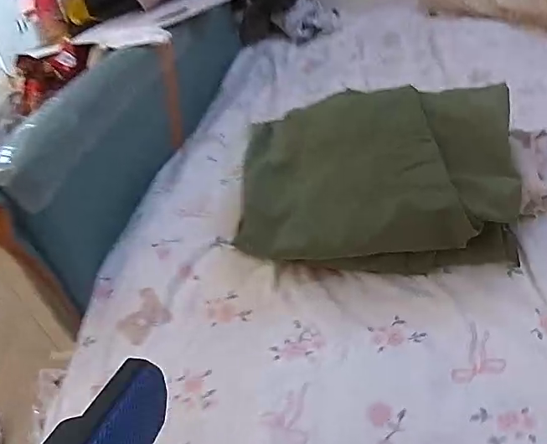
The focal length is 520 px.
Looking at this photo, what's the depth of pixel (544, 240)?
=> The camera is 47.8 centimetres from pixel (544, 240).
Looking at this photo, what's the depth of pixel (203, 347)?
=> The camera is 51.6 centimetres from pixel (203, 347).
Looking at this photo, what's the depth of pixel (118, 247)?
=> The camera is 65.3 centimetres from pixel (118, 247).
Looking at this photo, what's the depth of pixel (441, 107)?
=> The camera is 52.4 centimetres from pixel (441, 107).
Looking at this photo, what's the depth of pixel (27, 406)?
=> The camera is 117.7 centimetres from pixel (27, 406).
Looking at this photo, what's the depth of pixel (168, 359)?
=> The camera is 51.4 centimetres from pixel (168, 359).
